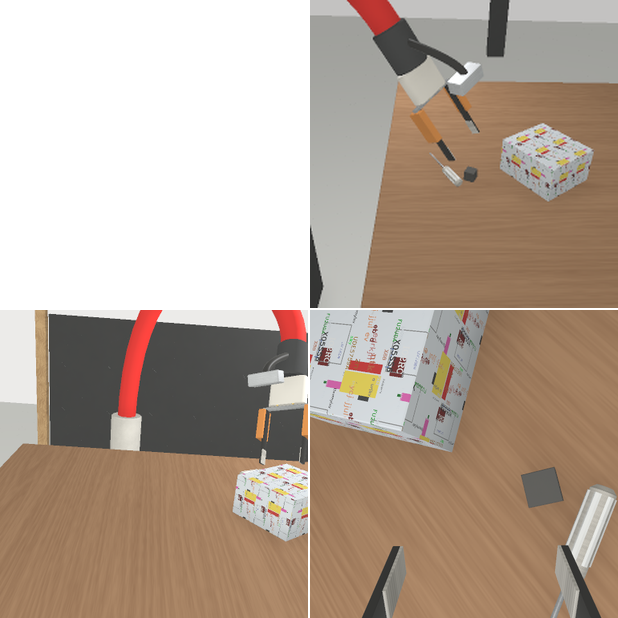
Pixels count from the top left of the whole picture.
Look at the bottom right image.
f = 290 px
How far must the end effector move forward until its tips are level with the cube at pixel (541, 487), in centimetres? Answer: 3.1 cm
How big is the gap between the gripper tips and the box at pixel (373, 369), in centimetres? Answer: 11.7 cm
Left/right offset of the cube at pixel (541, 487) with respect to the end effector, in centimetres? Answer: 3.7 cm to the right
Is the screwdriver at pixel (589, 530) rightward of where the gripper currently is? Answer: yep
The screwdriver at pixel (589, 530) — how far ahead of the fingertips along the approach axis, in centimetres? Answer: 1.6 cm
